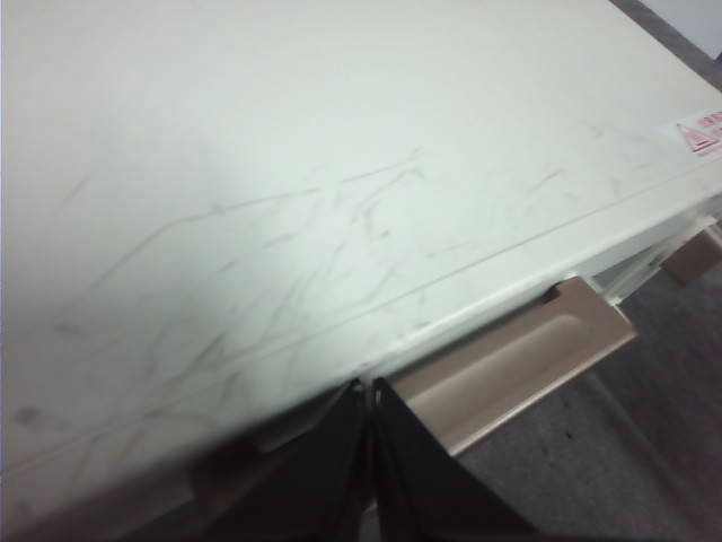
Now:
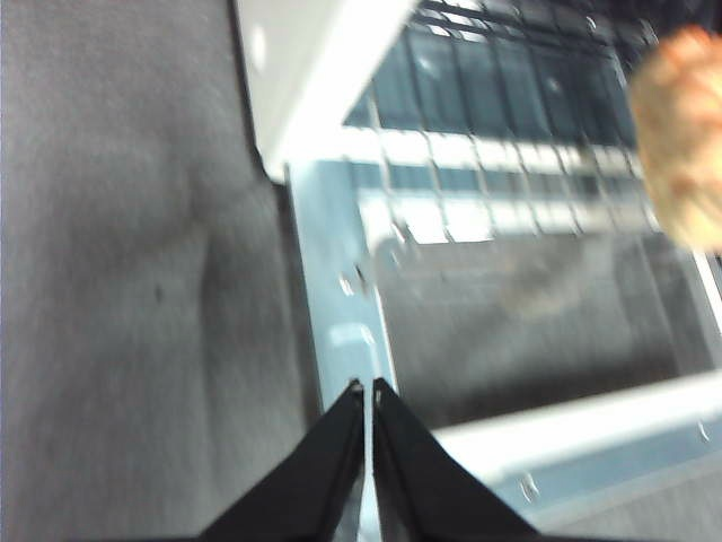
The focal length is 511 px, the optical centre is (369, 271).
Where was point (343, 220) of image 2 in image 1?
out of view
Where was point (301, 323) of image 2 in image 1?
out of view
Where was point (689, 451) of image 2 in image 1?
out of view
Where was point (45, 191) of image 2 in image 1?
out of view
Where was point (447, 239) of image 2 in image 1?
out of view
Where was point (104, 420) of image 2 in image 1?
out of view
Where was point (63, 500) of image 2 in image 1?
out of view
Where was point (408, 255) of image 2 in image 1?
out of view
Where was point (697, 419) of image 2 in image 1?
out of view
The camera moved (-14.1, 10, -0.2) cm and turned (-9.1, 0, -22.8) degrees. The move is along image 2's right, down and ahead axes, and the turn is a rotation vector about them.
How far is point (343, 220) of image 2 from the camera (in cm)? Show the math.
In image 1: out of view, so can't triangulate
Depth by eye ≈ 22.5 cm
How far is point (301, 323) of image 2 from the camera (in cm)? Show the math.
In image 1: out of view, so can't triangulate
Depth by eye ≈ 24.5 cm
